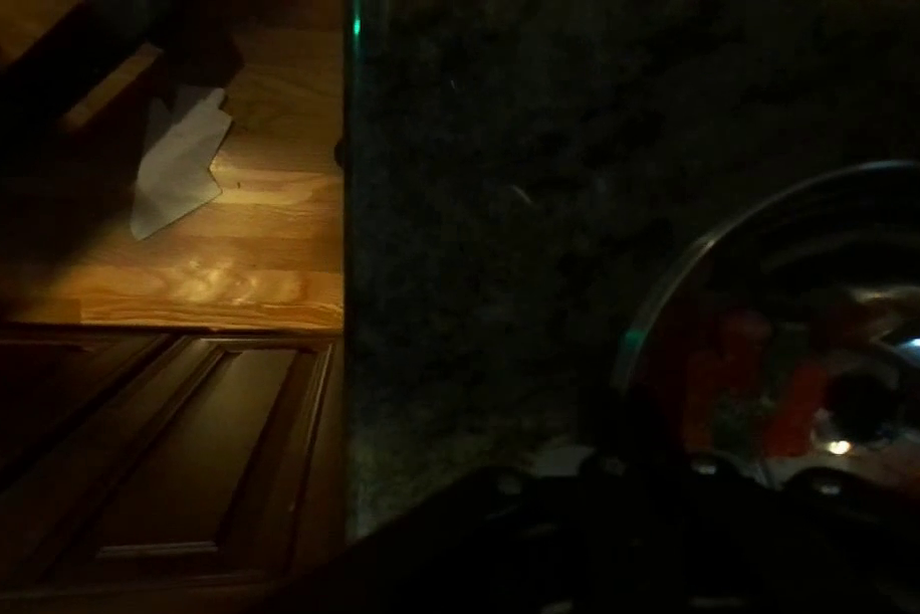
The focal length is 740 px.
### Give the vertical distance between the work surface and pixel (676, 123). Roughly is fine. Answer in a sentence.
Its height is 0cm.

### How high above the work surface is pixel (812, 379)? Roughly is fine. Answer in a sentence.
Its height is 12cm.

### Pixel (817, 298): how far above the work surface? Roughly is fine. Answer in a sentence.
Its height is 12cm.

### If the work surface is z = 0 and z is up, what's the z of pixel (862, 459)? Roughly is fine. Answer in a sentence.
Its height is 13cm.

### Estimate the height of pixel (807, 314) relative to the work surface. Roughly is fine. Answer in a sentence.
Its height is 12cm.

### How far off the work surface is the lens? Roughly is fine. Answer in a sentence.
It's 30cm up.

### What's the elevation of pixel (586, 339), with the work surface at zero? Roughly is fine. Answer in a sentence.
Its height is 0cm.

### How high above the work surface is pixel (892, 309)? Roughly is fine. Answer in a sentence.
Its height is 12cm.

